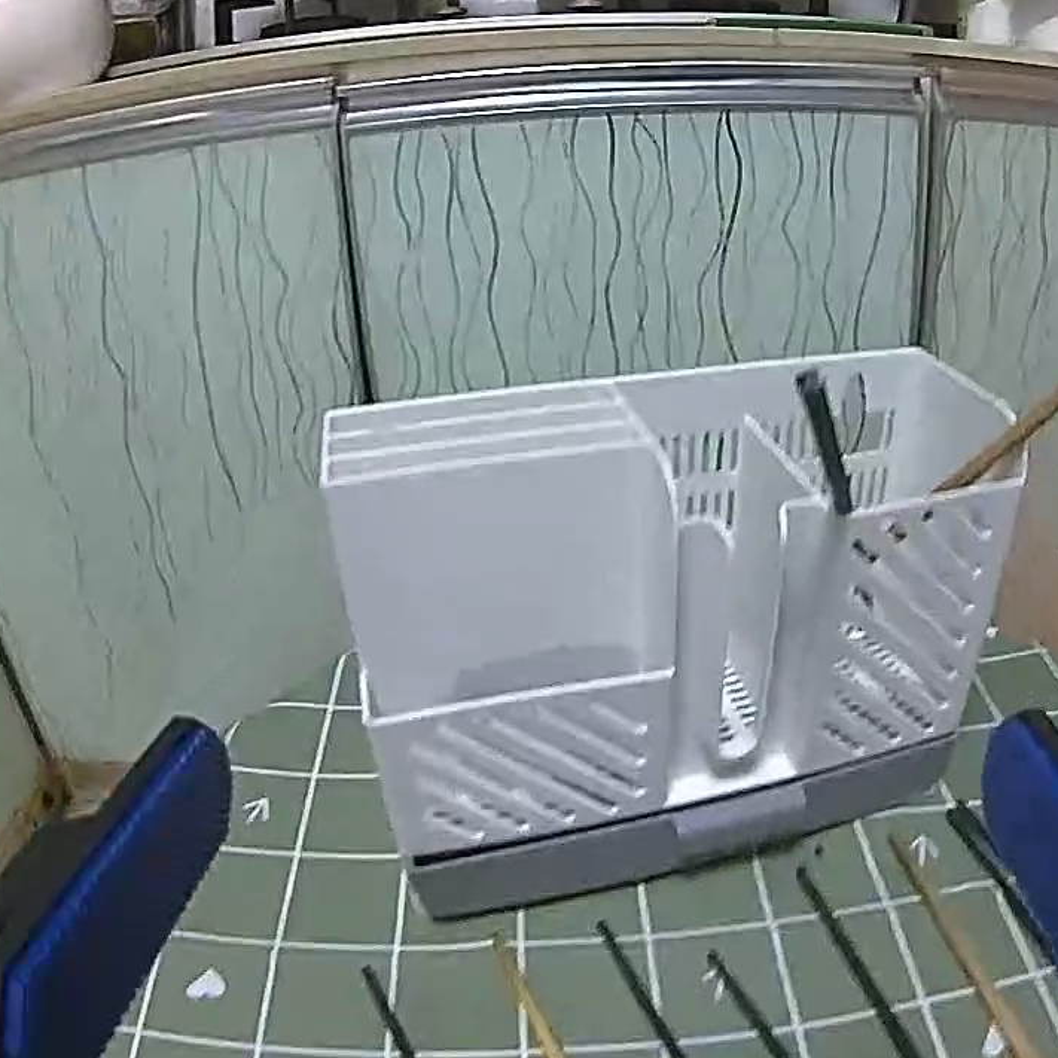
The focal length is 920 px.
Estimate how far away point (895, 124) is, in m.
0.65
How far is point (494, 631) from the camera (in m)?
0.30
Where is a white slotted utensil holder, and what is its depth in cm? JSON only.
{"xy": [612, 600], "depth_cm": 30.2}
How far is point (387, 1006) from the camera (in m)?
0.29
